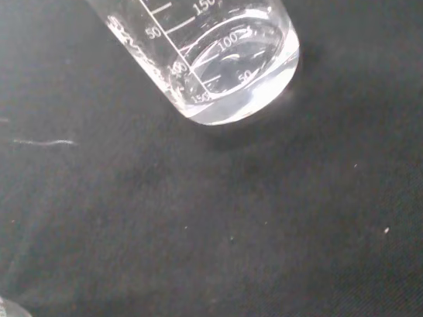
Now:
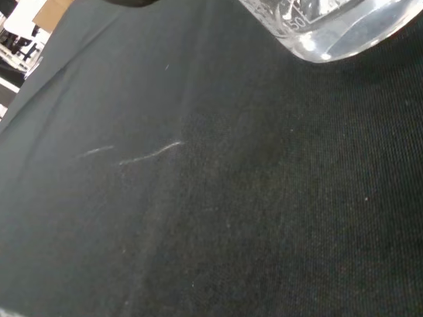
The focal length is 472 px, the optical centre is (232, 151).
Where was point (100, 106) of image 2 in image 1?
out of view
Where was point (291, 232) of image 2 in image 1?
[140, 238]
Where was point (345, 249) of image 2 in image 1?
[168, 256]
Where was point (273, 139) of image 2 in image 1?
[142, 167]
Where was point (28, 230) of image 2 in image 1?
out of view
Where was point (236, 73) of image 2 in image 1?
[126, 98]
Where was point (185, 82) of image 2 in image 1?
[83, 86]
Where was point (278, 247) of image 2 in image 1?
[130, 246]
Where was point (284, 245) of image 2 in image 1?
[134, 245]
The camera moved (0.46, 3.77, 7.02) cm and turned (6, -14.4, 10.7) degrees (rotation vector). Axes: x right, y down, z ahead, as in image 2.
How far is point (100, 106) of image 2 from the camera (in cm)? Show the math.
Same point in image 1: out of view, so can't triangulate
Depth by eye ≈ 33.6 cm
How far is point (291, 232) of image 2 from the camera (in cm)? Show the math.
Same point in image 1: (140, 238)
Lens distortion: small
With the camera's turn undone = (140, 238) rotated by (-6, 14.4, -10.7) degrees = (281, 294)
Shift in y = 294 - 232 = 62 px
Pixels from centre = 294 - 151 = 143 px
Depth = (focal length * move down - pixels from centre * move ahead) / shift = (472 * 3.77 - 143 * 7.02) / 62 = (1779.44 - 1003.86) / 62 = 775.58 / 62 = 12.5 cm
